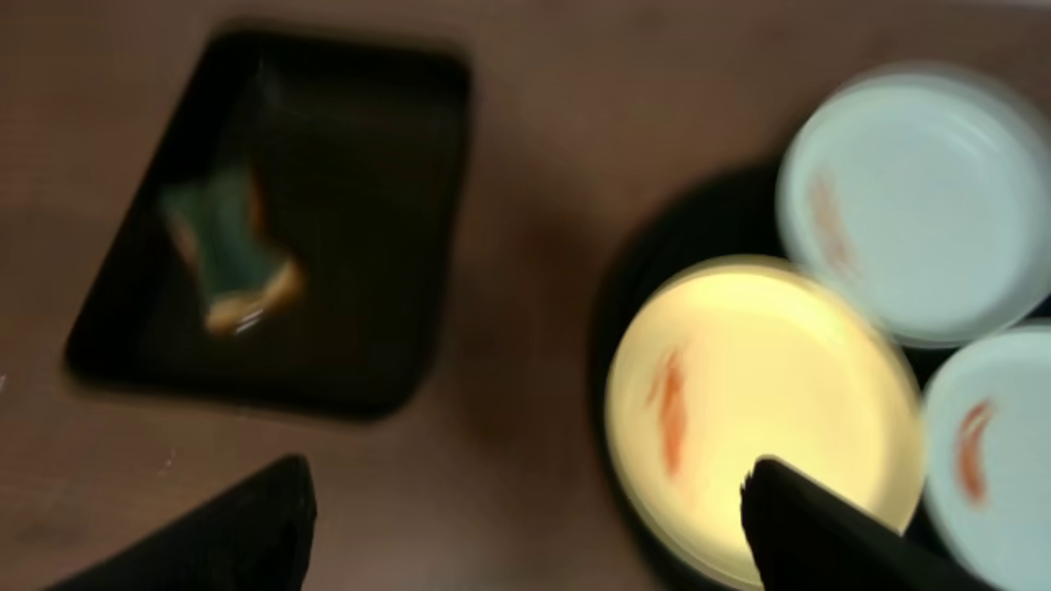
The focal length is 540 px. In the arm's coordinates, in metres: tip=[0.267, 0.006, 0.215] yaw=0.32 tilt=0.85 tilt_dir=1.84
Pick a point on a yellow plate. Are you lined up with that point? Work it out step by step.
Yellow plate: at (757, 375)
Going straight down, the gripper lands at: (501, 506)
Gap right in the image ≈ 0.160 m
Gap up in the image ≈ 0.079 m
Image right, in the arm's axes = (cos(yaw), sin(yaw)) = (cos(0.32), sin(0.32)) = (0.949, 0.315)
Image up, in the arm's axes = (-sin(yaw), cos(yaw)) = (-0.315, 0.949)
Move = gap right × image right + gap up × image up = 0.160 × (0.949, 0.315) + 0.079 × (-0.315, 0.949) = (0.127, 0.125) m
Goal = tip + move = (0.267, 0.006) + (0.127, 0.125) = (0.394, 0.131) m
Distance to move = √(0.127² + 0.125²) = 0.178 m
Lined up (within 0.02 m)? 0.178 ≥ 0.02, so no
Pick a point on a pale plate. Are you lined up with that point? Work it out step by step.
Pale plate: at (913, 183)
Going straight down, the gripper lands at: (501, 506)
Gap right in the image ≈ 0.282 m
Gap up in the image ≈ 0.213 m
Image right, in the arm's axes = (cos(yaw), sin(yaw)) = (cos(0.32), sin(0.32)) = (0.949, 0.315)
Image up, in the arm's axes = (-sin(yaw), cos(yaw)) = (-0.315, 0.949)
Move = gap right × image right + gap up × image up = 0.282 × (0.949, 0.315) + 0.213 × (-0.315, 0.949) = (0.201, 0.291) m
Goal = tip + move = (0.267, 0.006) + (0.201, 0.291) = (0.468, 0.297) m
Distance to move = √(0.201² + 0.291²) = 0.354 m
Lined up (within 0.02 m)? 0.354 ≥ 0.02, so no
